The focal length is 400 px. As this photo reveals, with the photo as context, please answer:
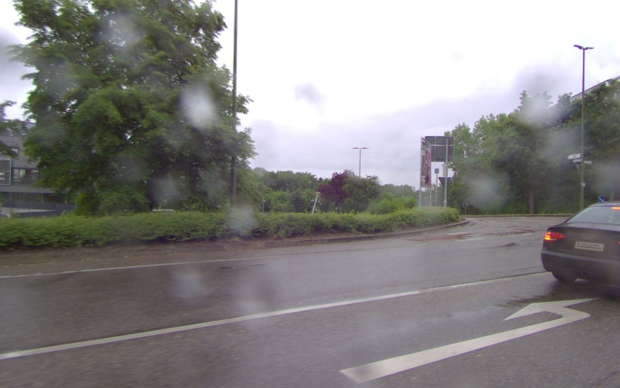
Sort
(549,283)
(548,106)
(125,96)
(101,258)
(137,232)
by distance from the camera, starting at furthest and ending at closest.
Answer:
(548,106), (125,96), (137,232), (101,258), (549,283)

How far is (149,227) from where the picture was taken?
29.0 ft

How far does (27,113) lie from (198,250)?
19.8 ft

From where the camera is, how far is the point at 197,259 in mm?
9500

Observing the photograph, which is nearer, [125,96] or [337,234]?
[125,96]

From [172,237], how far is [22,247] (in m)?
2.91

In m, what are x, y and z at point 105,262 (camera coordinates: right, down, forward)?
(-3.88, 1.24, 7.32)

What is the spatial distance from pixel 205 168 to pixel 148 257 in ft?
16.0

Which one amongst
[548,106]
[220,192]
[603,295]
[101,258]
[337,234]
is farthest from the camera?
[548,106]

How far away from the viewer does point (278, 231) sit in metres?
10.7

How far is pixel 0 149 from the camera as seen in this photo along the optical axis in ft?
31.8

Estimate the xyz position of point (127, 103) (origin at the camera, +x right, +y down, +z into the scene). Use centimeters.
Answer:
(-457, -217, 966)

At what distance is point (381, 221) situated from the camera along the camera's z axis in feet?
46.3

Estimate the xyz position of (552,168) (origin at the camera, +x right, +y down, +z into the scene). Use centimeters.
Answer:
(2162, -223, 3712)

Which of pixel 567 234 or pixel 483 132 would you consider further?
pixel 483 132

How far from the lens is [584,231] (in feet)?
19.7

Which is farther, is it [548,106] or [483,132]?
[483,132]

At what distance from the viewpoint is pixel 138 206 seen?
9834mm

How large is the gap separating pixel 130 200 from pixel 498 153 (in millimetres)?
39172

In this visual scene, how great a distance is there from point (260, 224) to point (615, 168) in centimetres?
3578

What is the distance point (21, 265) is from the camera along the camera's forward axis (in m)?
6.73

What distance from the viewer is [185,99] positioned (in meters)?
10.4

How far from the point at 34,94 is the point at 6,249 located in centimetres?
486
